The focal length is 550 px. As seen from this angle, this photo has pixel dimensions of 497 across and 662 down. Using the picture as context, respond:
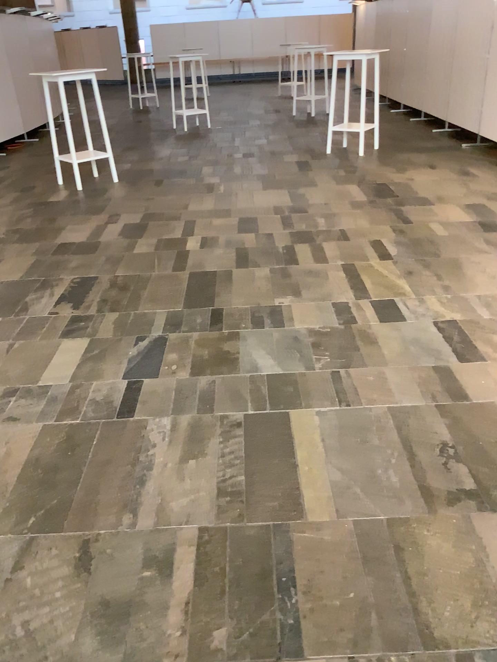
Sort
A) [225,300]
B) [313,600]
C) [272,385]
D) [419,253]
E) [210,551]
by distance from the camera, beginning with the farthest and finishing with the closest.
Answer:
[419,253] → [225,300] → [272,385] → [210,551] → [313,600]

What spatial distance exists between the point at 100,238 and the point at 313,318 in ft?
7.37

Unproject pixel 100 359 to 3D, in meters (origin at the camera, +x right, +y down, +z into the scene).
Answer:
(-0.75, 0.18, 2.82)

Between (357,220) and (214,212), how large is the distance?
1281mm

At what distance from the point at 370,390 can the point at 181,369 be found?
91 cm

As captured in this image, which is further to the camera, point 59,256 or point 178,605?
point 59,256

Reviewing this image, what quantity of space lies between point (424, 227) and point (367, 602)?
3.40 metres

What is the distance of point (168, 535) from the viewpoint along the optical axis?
179 centimetres

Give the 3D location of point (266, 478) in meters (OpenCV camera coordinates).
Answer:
(0.07, 0.57, 2.01)

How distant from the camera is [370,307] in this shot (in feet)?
10.5

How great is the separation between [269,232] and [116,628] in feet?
11.0

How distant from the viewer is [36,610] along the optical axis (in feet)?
5.18

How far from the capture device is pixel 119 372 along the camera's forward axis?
270 cm

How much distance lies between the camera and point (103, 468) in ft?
6.88

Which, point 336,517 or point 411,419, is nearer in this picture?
point 336,517

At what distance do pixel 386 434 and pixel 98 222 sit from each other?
359cm

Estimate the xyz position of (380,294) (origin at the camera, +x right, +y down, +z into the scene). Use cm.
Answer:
(81, -18, 334)

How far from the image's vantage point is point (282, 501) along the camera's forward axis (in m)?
1.90

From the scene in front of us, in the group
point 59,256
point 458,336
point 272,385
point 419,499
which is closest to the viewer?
point 419,499

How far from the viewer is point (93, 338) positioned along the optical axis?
119 inches

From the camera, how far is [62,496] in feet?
6.48

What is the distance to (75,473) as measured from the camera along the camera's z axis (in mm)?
2080

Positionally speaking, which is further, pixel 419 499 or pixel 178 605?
pixel 419 499
